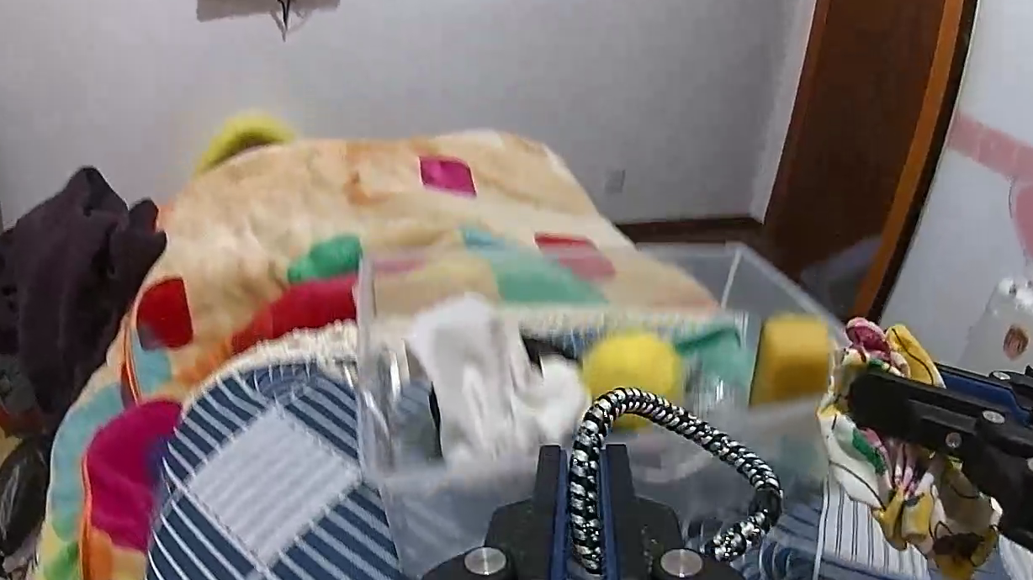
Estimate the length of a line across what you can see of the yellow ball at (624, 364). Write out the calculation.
Actual size ≈ 4.6 cm
Edges: (582, 363), (683, 366)
Size in pixels = √((683 − 582)² + (366 − 363)²) = 101 px
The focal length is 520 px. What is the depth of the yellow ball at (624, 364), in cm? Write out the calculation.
Depth = focal length × actual size / size in pixels = 520 × 4.6 / 101 = 23.7 cm
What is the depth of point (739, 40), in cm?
181.9
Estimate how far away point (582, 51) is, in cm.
154.3
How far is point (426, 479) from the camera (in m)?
0.151
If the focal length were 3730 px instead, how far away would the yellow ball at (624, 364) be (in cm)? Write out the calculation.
Depth = focal length × actual size / size in pixels = 3730 × 4.6 / 101 = 169.9 cm
